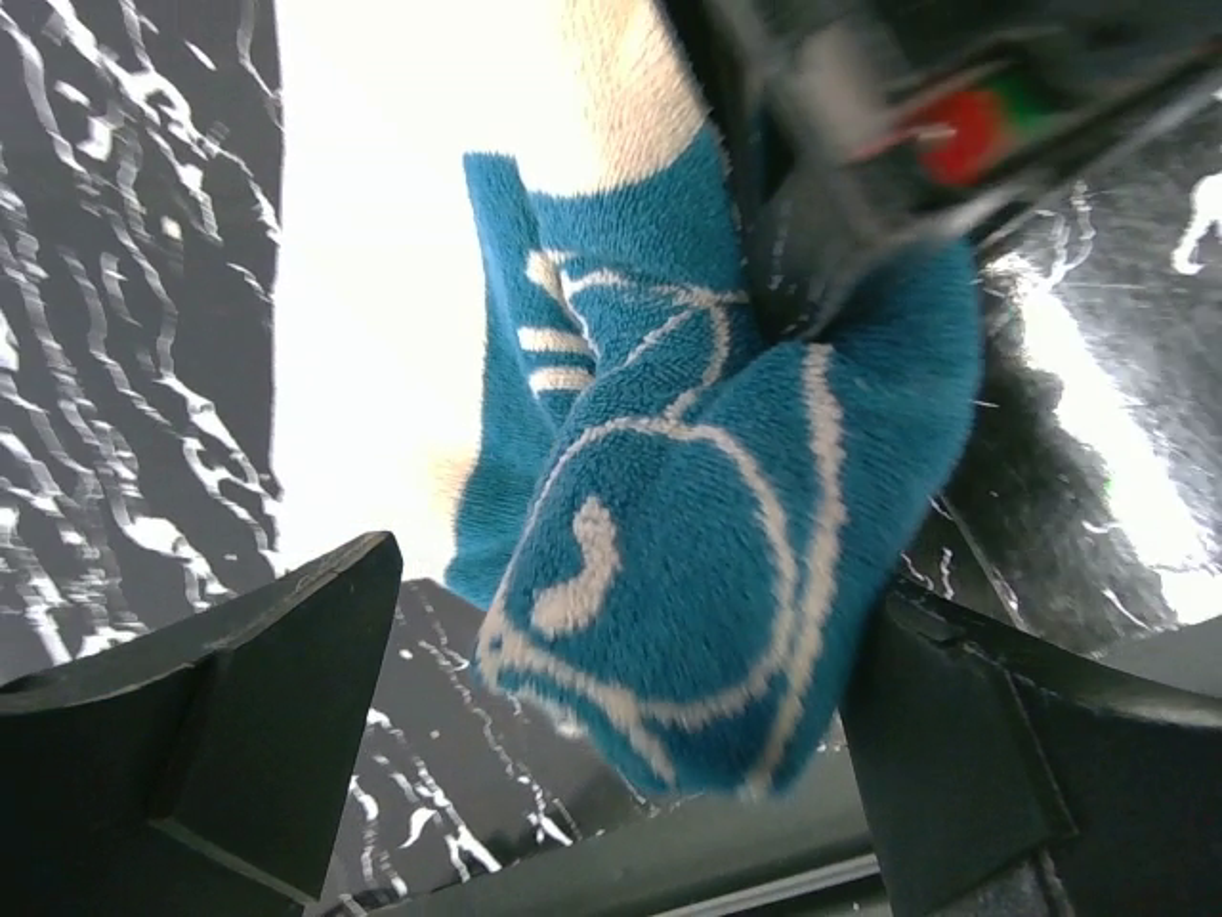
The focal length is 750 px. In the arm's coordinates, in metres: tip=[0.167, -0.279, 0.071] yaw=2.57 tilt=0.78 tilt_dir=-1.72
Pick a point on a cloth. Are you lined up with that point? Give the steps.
Cloth: at (690, 511)
Spot straight below the gripper: (604, 562)
Gap right in the picture ≈ 0.026 m
Gap up in the picture ≈ 0.019 m
Picture right, in the arm's axes = (cos(yaw), sin(yaw)) = (cos(2.57), sin(2.57)) = (-0.841, 0.541)
Picture up, in the arm's axes = (-sin(yaw), cos(yaw)) = (-0.541, -0.841)
Move = gap right × picture right + gap up × picture up = 0.026 × (-0.841, 0.541) + 0.019 × (-0.541, -0.841) = (-0.032, -0.002) m
Target = tip + move = (0.167, -0.279) + (-0.032, -0.002) = (0.135, -0.281) m
Distance to move = √((-0.032)² + (-0.002)²) = 0.032 m
Lined up (within 0.02 m)? 0.032 ≥ 0.02, so no
